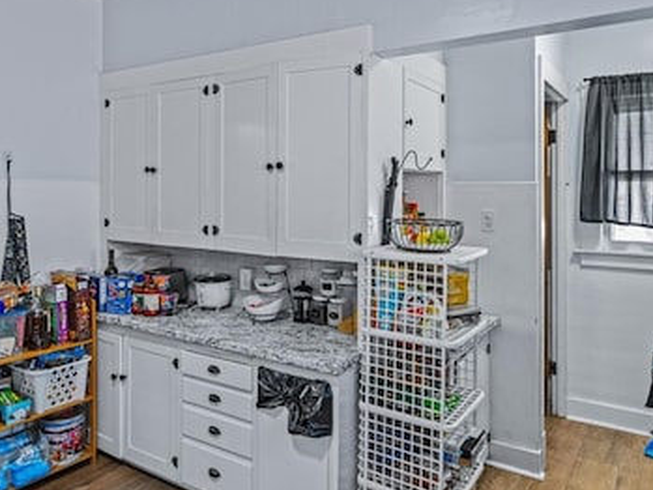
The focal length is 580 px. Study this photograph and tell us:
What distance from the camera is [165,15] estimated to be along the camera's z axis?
3125mm

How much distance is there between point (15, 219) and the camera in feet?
9.73

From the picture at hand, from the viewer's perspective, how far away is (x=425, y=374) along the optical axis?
2334mm

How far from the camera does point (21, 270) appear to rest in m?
2.97

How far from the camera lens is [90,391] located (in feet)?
10.2

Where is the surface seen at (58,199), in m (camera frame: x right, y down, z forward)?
(-1.56, -0.27, 3.23)

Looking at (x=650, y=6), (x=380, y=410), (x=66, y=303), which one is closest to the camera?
(x=650, y=6)

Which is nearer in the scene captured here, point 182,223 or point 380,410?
point 380,410

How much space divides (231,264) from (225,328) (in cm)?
63

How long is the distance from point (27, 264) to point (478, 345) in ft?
7.97

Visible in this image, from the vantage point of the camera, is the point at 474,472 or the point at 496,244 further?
the point at 496,244

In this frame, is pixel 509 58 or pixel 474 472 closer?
pixel 474 472

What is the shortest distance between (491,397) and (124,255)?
2.32 metres

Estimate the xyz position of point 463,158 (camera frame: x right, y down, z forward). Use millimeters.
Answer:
(778, -509, 3365)

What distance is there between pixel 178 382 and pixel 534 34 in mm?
2193

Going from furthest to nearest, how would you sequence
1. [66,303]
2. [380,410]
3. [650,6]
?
1. [66,303]
2. [380,410]
3. [650,6]

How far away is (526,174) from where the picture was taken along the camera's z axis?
3.19 metres

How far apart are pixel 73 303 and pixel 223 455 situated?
1.12m

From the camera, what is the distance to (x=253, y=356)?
254cm

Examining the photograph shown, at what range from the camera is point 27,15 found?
2.98m

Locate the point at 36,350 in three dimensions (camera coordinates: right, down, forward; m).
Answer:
(-1.46, 0.53, 2.83)

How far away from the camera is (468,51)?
3.27 m

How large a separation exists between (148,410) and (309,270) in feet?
3.62
